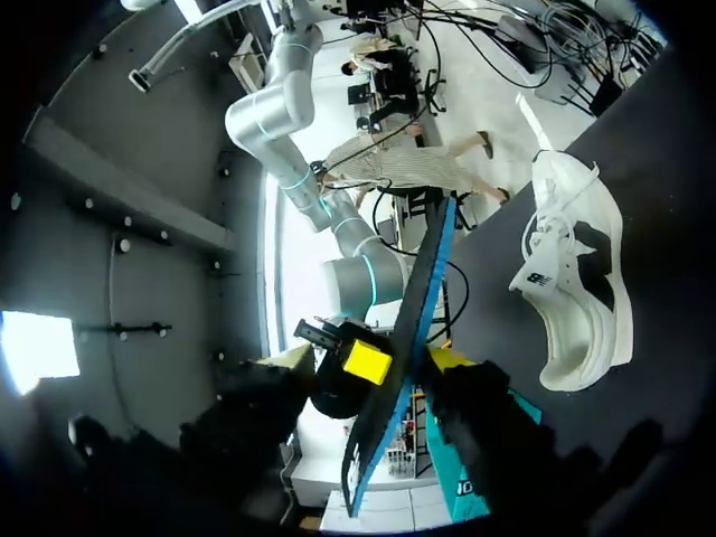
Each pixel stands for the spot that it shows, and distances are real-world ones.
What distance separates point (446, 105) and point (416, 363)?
3.002 meters

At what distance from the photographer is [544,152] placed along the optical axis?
212 mm

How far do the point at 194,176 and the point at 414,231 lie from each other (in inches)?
133.42

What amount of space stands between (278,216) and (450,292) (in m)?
3.196

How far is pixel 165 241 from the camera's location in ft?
6.730

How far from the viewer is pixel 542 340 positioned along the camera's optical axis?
31.2cm

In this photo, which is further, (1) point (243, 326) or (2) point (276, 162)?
(1) point (243, 326)

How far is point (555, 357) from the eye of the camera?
177mm

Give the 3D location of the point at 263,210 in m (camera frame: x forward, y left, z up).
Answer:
(3.361, 1.545, 0.808)

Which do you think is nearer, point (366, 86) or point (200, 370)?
point (200, 370)

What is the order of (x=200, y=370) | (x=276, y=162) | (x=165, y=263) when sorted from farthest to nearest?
(x=200, y=370), (x=165, y=263), (x=276, y=162)

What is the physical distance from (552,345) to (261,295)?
3.428m

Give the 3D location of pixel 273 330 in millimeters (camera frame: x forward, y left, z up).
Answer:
(3140, 1298, -974)

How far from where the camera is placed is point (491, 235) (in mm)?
505

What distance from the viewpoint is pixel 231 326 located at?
122.77 inches

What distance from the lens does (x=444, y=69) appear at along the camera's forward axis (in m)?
1.906

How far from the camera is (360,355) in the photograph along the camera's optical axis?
0.153 m
